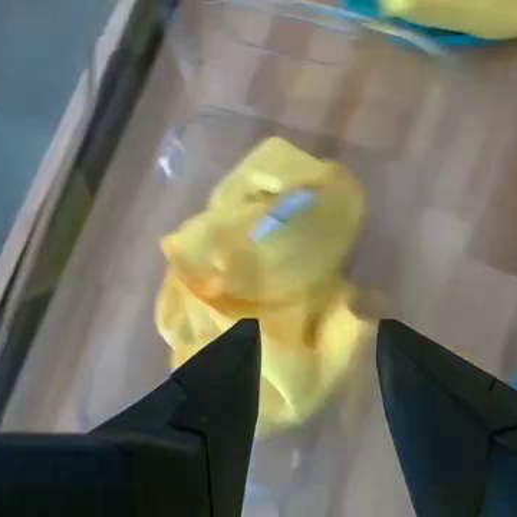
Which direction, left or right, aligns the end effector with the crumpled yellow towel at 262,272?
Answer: Left.
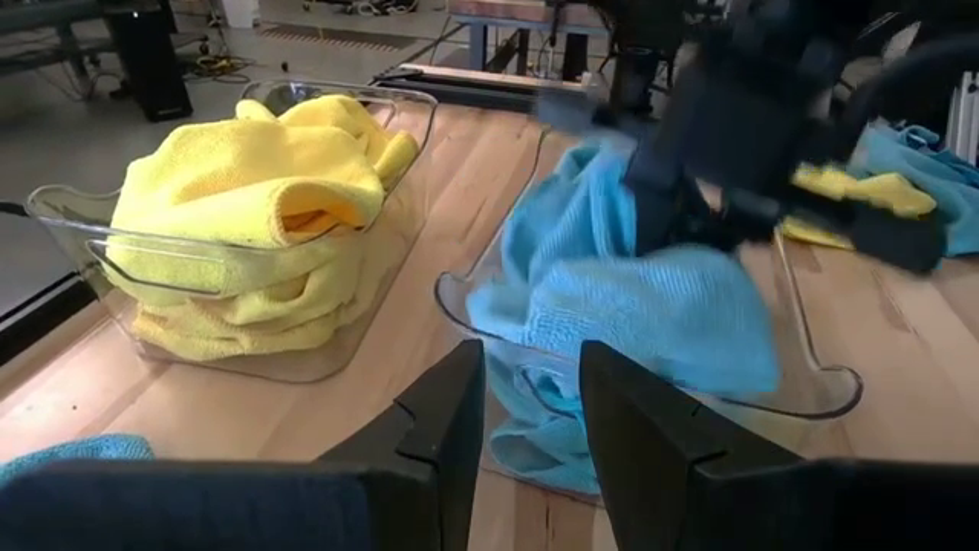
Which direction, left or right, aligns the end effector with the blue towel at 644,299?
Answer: Right.
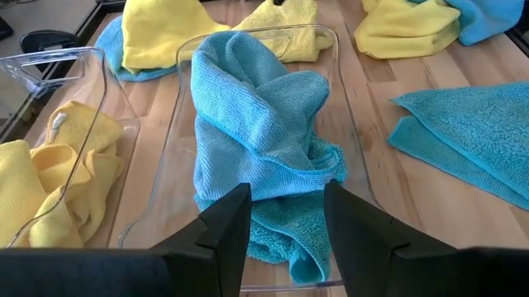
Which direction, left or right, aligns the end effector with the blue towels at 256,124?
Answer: Left.
